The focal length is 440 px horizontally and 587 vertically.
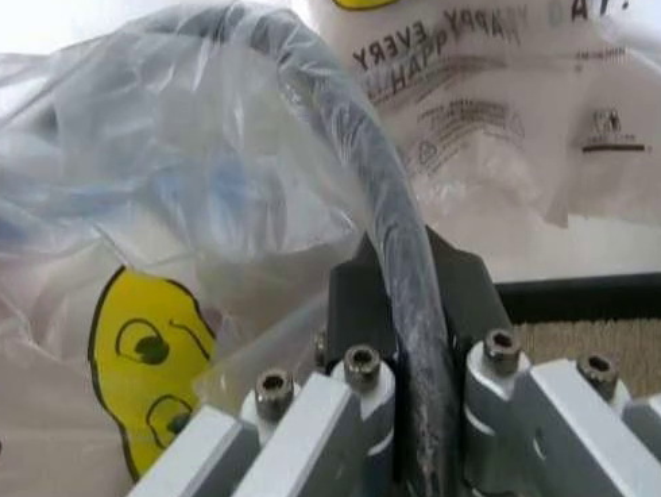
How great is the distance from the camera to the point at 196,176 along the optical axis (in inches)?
6.43

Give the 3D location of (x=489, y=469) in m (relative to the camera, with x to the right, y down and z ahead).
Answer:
(0.032, 0.034, 0.087)

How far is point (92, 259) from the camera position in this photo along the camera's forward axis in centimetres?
17.7

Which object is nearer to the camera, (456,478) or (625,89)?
(456,478)

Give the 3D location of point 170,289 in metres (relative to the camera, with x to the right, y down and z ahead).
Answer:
(-0.064, 0.012, 0.179)

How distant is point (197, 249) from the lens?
173mm

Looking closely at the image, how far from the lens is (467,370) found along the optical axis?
86mm

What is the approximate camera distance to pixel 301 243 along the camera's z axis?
16.0cm

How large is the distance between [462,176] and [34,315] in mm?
360

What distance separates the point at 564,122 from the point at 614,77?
0.161 ft

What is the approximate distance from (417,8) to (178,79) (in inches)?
10.53

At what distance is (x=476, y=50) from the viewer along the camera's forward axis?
0.36 meters

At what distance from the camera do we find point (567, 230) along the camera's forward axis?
465mm

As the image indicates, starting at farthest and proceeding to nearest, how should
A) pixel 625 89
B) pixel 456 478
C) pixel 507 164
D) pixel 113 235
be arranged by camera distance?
1. pixel 507 164
2. pixel 625 89
3. pixel 113 235
4. pixel 456 478

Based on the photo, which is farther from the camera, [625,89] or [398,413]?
[625,89]

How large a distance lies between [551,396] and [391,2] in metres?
0.33

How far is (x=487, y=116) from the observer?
0.39 metres

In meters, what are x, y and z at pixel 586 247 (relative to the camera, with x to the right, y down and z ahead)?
(0.284, 0.000, 0.469)

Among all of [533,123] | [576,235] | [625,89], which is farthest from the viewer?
[576,235]

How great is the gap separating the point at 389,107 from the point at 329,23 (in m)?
0.08

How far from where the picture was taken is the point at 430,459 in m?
0.09

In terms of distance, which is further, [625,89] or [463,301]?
[625,89]

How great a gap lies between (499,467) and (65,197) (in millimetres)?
171
